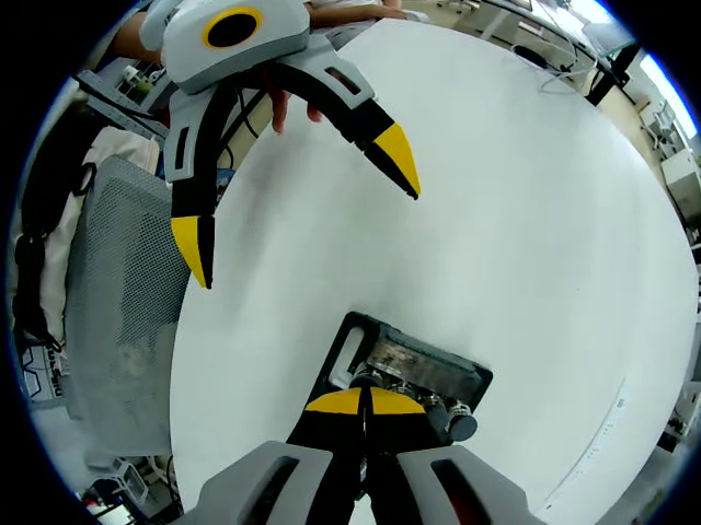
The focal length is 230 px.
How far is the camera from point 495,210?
7.23 inches

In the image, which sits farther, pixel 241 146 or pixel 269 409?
pixel 241 146

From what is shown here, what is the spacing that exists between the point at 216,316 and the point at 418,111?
312mm

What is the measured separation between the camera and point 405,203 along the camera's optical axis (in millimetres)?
194

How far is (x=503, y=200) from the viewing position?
0.183 meters

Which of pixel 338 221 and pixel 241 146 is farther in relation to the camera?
pixel 241 146

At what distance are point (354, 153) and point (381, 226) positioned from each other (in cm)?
8.2

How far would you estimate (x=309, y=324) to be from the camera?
196 millimetres

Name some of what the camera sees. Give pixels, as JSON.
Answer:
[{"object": "mesh office chair", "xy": [115, 317]}]

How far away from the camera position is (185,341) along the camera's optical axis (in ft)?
0.703

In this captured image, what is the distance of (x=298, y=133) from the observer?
8.47 inches

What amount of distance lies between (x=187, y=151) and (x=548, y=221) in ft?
0.998

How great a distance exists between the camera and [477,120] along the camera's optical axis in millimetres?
192

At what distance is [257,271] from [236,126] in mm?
1451

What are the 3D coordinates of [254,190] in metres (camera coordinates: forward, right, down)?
(0.215, -0.112, -0.091)

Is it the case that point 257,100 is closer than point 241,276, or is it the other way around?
point 241,276

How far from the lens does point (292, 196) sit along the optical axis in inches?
8.20

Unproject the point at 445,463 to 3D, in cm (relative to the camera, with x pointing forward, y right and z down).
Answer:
(4.9, 2.5, 5.6)
